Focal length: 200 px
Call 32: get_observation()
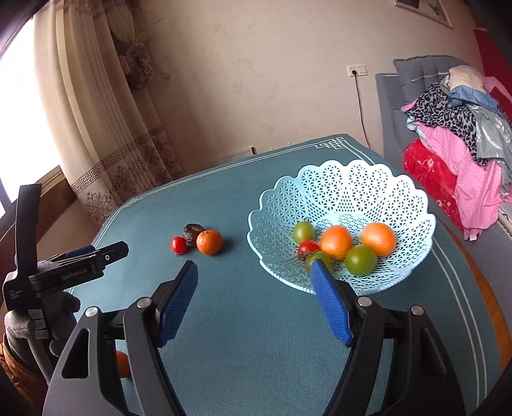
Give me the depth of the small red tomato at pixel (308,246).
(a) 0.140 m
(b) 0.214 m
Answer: b
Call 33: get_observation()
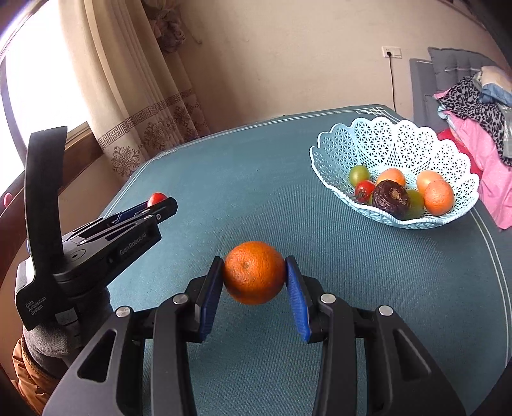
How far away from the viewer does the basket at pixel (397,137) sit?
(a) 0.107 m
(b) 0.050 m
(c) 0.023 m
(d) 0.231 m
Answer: d
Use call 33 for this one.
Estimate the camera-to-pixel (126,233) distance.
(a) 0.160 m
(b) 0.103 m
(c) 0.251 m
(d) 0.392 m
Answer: b
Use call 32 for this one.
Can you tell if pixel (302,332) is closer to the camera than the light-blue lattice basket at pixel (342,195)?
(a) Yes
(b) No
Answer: a
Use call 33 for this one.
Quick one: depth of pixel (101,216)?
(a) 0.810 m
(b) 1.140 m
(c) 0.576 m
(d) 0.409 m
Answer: d
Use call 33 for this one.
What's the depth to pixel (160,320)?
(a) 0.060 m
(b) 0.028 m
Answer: a
